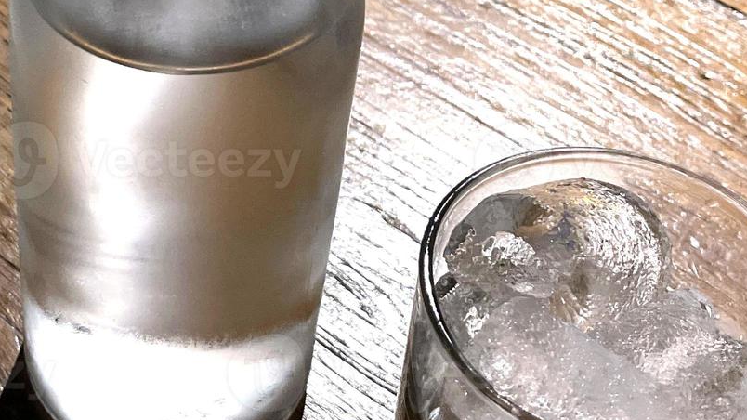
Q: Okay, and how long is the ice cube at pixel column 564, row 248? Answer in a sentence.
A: End to end, the ice cube at pixel column 564, row 248 spans about 4.3 cm.
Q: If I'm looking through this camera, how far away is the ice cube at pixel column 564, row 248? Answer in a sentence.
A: In this image, the depth of the ice cube at pixel column 564, row 248 is roughly 39.9 cm.
